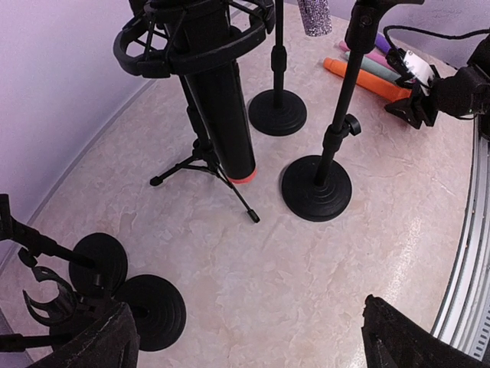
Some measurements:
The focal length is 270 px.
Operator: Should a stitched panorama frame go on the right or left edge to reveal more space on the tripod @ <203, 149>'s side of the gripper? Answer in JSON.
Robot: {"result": "left"}
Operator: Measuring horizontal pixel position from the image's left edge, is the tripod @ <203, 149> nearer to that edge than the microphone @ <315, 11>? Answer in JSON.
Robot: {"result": "yes"}
